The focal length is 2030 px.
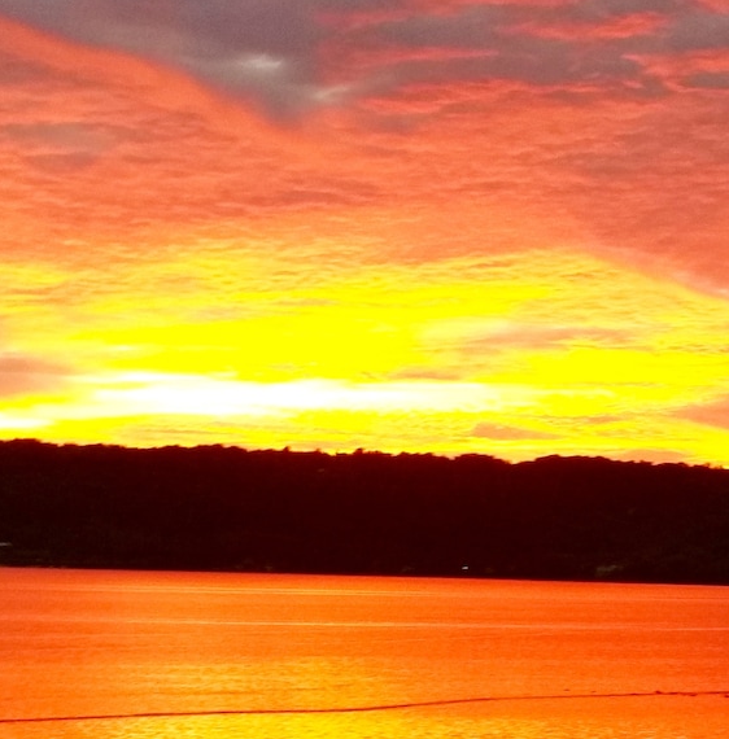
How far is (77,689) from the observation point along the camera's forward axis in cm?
6698

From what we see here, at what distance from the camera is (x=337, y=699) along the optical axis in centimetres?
6422

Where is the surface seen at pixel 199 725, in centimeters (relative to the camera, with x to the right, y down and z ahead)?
(-430, 927, 5342)

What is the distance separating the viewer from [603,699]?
65475 millimetres

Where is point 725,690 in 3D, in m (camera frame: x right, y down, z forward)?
(12.68, 11.26, 71.37)

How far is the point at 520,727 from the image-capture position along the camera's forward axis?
5367cm

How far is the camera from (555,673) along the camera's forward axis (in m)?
79.9

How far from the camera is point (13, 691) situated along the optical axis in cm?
6514

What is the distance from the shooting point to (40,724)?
2076 inches

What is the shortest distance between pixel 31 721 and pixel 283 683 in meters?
19.2

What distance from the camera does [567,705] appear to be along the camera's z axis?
205 feet

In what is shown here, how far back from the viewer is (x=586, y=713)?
5929 centimetres

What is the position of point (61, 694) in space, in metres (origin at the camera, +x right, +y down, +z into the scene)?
(-9.47, 10.16, 64.25)
